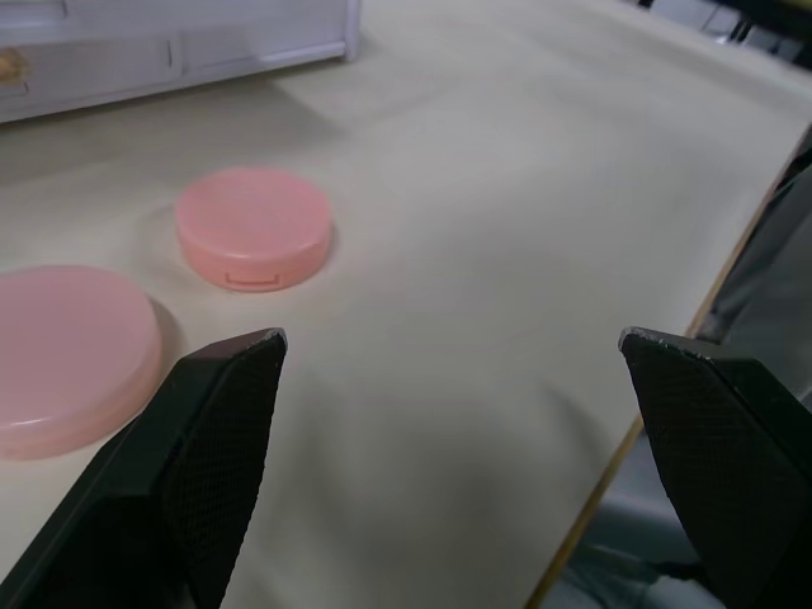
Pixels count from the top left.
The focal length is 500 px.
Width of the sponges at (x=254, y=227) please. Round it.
0.05 meters
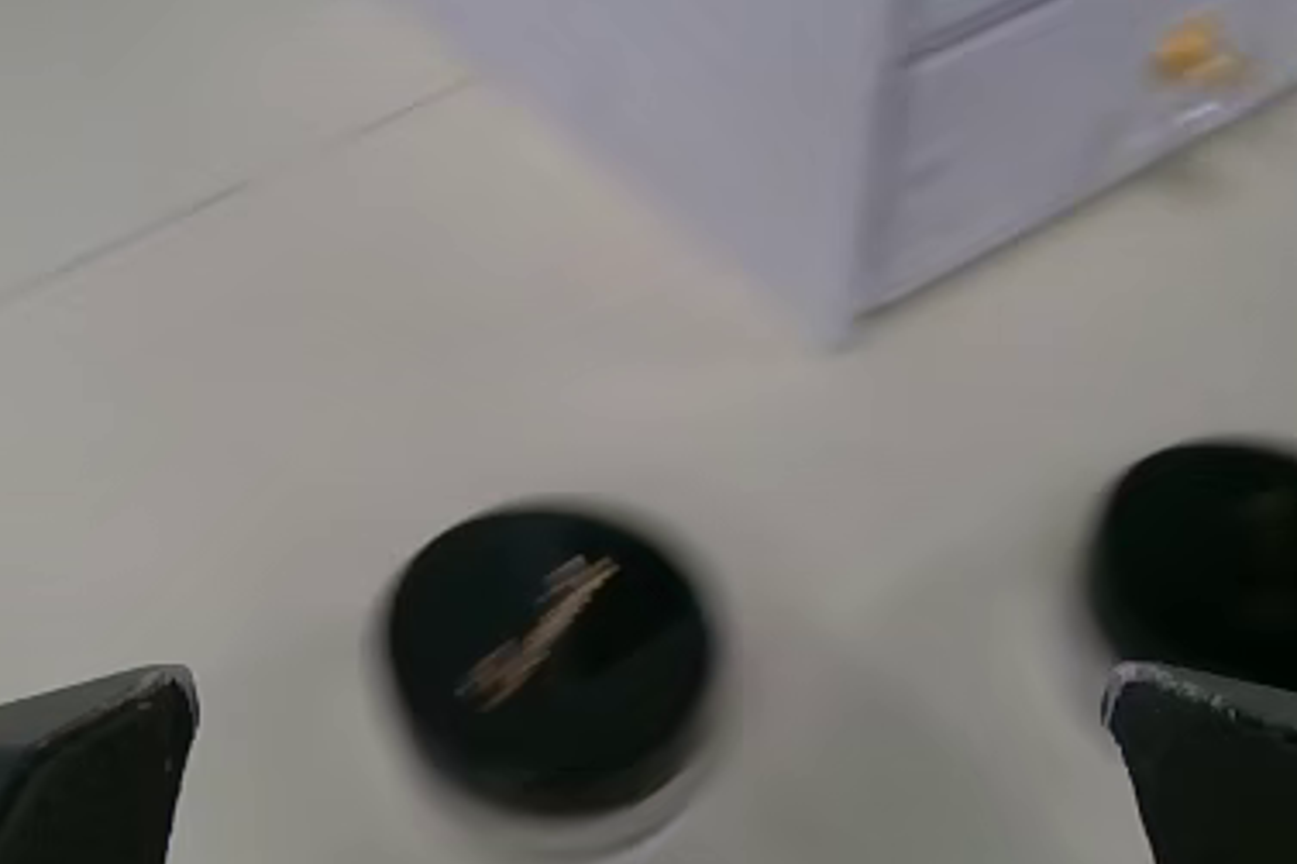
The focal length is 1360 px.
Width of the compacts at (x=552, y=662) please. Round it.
0.05 meters
